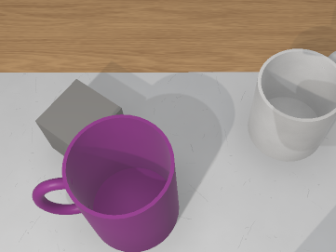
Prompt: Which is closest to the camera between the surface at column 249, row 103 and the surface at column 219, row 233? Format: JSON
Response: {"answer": "surface at column 219, row 233"}

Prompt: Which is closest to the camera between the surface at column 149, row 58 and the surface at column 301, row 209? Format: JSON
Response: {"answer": "surface at column 301, row 209"}

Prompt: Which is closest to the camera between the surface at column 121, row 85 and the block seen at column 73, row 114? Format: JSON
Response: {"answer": "block seen at column 73, row 114"}

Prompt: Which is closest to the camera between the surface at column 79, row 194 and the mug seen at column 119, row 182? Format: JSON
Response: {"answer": "surface at column 79, row 194"}

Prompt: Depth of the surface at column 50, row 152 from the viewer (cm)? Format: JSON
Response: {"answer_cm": 47.3}

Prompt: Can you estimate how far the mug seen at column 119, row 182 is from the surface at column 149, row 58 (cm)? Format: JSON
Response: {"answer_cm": 16.0}

